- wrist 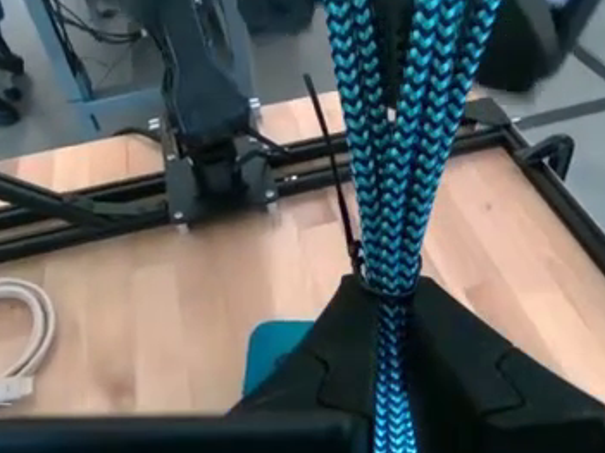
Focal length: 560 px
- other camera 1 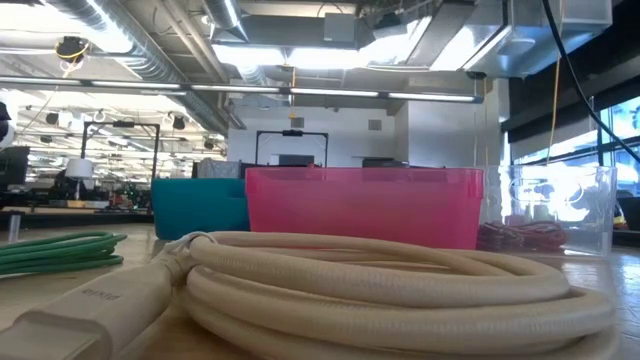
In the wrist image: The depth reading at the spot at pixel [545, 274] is 0.57 m.
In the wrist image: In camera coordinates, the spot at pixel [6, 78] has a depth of 2.28 m.
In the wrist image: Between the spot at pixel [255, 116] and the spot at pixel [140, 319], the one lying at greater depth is the spot at pixel [255, 116].
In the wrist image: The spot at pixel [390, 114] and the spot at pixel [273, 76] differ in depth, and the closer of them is the spot at pixel [390, 114].
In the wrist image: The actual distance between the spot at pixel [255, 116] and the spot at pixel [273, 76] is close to 1.68 m.
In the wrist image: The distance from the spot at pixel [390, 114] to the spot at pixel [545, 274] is 0.55 m.
